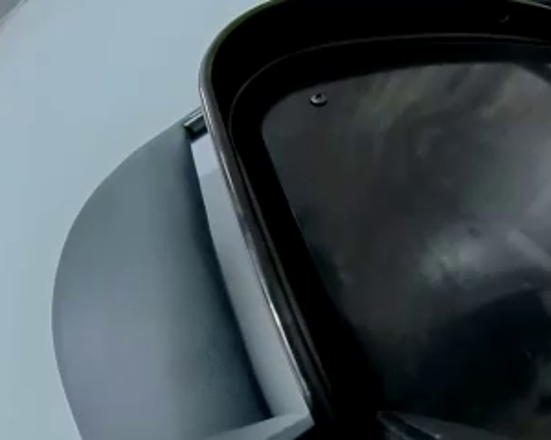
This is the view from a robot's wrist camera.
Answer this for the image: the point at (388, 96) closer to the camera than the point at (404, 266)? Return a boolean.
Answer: False
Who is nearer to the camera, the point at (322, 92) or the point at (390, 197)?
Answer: The point at (390, 197).
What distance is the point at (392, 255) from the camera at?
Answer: Roughly 0.128 m.
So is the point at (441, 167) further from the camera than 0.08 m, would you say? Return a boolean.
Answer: True
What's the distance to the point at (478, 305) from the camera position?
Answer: Roughly 0.112 m.
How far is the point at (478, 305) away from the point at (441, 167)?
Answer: Roughly 0.079 m.
